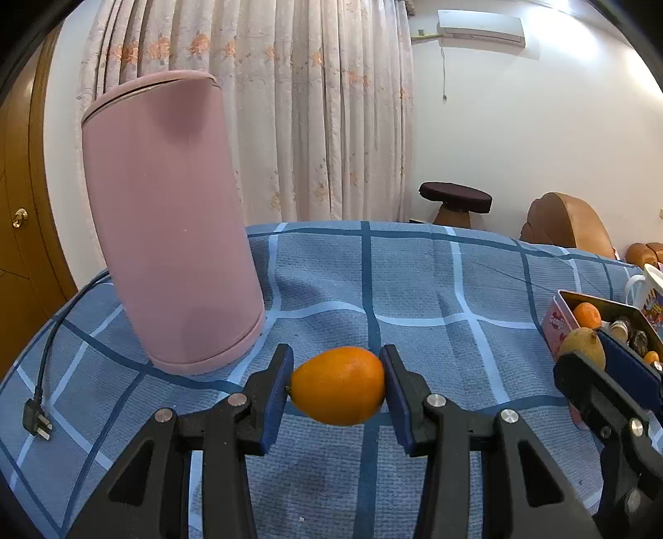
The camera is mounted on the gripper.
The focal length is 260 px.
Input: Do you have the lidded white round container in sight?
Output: No
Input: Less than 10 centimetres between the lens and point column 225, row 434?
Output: Yes
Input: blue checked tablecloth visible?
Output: Yes
